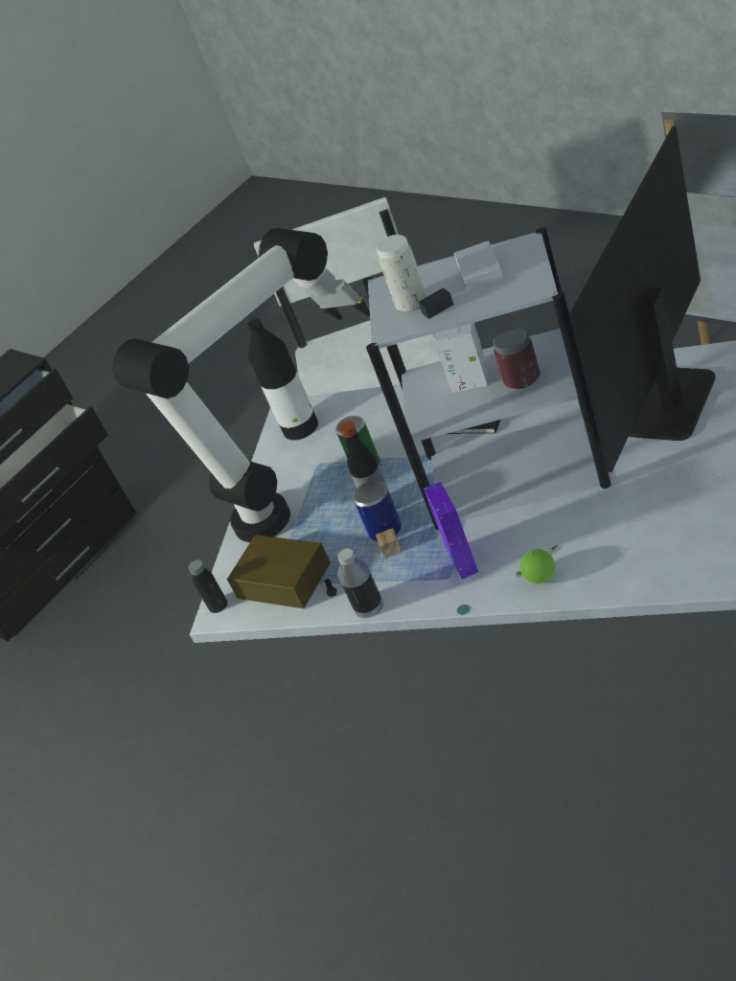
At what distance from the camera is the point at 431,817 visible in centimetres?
316.2

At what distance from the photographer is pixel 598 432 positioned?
2361 mm

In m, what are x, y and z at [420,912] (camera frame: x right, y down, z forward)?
(0.123, 0.993, 2.981)

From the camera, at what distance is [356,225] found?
380.0 centimetres

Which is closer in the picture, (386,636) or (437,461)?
(437,461)

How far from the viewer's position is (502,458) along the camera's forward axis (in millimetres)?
2676

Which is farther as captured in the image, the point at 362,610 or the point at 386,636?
the point at 386,636

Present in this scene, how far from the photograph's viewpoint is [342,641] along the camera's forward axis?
12.121 ft

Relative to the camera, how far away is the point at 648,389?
2553mm

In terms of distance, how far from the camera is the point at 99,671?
3.917m

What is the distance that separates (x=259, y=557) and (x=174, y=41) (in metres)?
3.724

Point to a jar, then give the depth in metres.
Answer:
(516, 358), 2.398 metres

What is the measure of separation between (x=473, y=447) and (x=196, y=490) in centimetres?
189.9

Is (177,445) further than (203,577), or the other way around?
(177,445)

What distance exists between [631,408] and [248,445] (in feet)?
7.416

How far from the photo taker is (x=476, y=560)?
249.2cm

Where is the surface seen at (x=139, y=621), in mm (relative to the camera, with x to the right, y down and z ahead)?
(-726, 416, 4028)

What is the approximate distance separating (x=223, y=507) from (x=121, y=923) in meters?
1.526
